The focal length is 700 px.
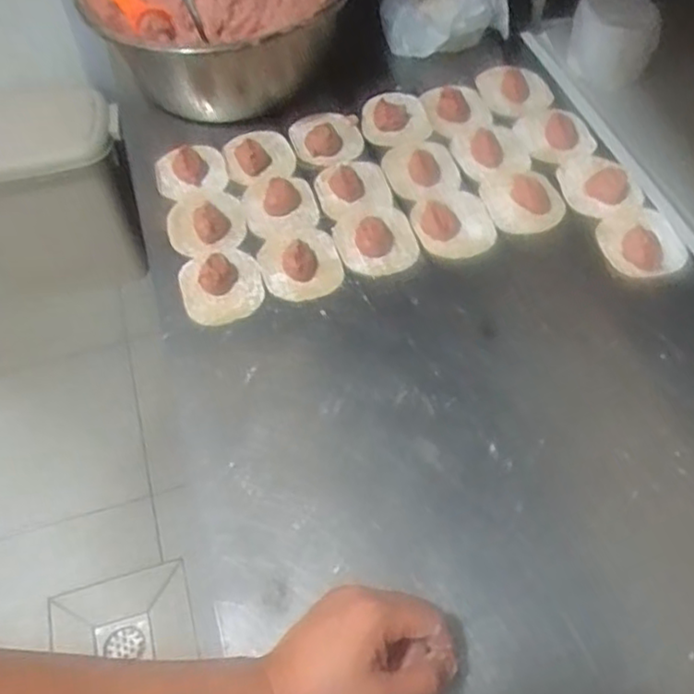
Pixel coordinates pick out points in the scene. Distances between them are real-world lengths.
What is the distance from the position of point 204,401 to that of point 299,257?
0.515 feet

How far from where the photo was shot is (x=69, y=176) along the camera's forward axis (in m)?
1.49

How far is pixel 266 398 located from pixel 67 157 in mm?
1102

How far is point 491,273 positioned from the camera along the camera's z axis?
63.9cm

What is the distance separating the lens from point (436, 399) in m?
0.57

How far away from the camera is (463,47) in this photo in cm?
80.7

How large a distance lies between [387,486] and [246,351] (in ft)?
0.56

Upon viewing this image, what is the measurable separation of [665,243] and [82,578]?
47.48 inches

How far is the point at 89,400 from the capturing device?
1572 mm

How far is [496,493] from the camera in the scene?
0.52 metres

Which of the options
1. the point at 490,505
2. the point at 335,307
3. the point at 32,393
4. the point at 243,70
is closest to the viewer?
the point at 490,505

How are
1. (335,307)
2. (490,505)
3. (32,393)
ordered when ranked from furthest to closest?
(32,393), (335,307), (490,505)

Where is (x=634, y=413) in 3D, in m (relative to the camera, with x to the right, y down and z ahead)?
(0.226, 0.053, 0.552)

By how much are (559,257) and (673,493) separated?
0.23 meters

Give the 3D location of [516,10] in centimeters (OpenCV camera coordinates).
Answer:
(18.9, -37.6, 78.6)

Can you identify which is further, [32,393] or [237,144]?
[32,393]

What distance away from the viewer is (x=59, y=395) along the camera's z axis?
5.285 ft

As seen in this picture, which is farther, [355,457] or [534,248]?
[534,248]

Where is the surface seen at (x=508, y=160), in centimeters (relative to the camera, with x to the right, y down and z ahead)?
(16.3, -18.9, 71.0)

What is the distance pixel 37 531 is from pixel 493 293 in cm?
115.9

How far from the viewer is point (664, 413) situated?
0.55 meters

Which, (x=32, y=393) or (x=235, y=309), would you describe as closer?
(x=235, y=309)

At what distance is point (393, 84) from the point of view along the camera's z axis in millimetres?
801
